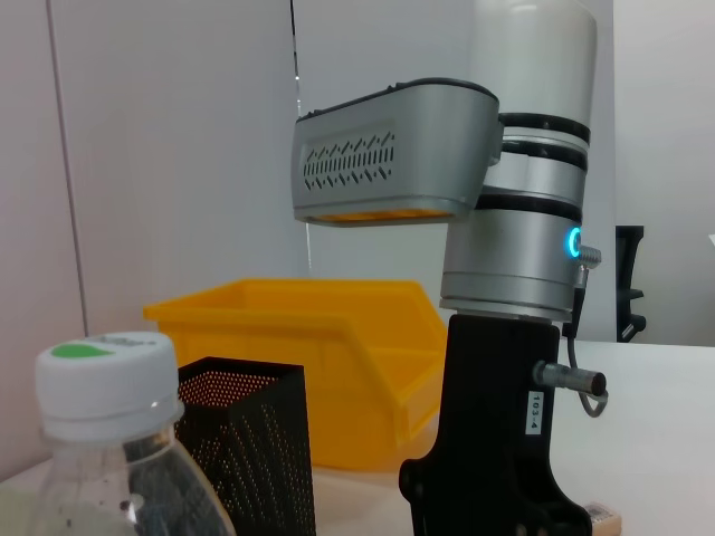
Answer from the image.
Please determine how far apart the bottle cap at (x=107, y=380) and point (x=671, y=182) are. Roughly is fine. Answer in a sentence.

The estimated distance from point (x=671, y=182) to the bottle cap at (x=107, y=380) is 237 centimetres.

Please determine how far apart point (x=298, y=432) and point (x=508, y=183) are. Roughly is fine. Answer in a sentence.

The estimated distance from point (x=508, y=183) to point (x=298, y=432) is 19 centimetres.

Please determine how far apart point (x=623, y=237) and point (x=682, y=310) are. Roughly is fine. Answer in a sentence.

The estimated distance from point (x=682, y=310) to point (x=623, y=237) is 69 centimetres.

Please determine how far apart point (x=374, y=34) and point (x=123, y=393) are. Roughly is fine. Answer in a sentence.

The estimated distance from point (x=123, y=393) to point (x=374, y=34) is 80 centimetres.

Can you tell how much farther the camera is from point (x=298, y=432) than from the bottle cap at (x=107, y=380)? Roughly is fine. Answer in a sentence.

The depth offset of point (x=298, y=432) relative to the bottle cap at (x=107, y=380) is 23 centimetres.

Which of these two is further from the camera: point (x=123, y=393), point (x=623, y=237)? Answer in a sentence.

Ranking point (x=123, y=393) and point (x=623, y=237) by depth, the farther comes out as point (x=623, y=237).

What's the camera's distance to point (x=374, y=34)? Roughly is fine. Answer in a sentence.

The depth of point (x=374, y=34) is 88 centimetres.

